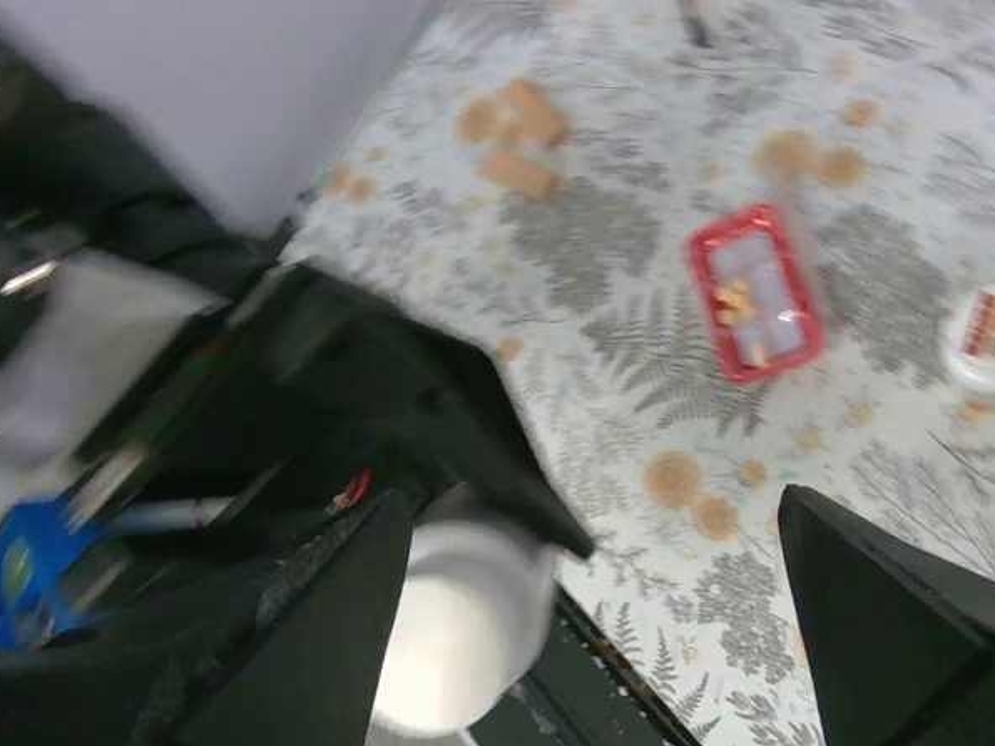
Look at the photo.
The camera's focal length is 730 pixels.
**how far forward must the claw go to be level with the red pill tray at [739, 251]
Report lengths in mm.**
323

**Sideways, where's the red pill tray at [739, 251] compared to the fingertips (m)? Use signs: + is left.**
-0.099

